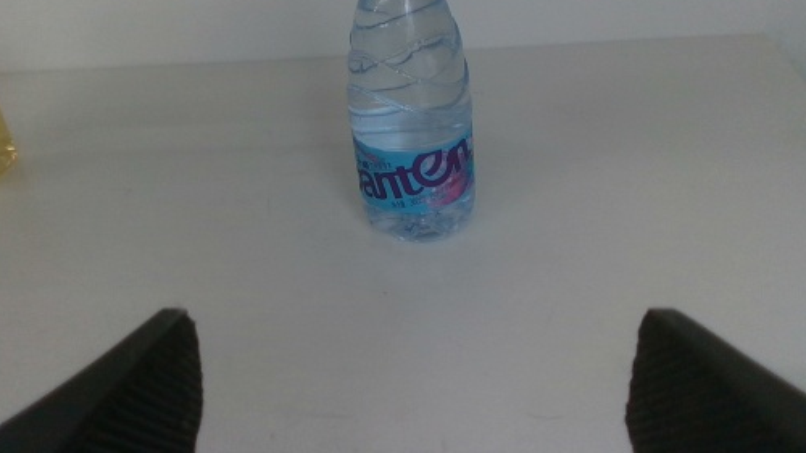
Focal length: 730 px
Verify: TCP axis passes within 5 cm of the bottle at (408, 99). Yes.
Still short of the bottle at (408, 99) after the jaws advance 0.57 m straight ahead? No.
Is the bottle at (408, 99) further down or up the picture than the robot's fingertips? Up.
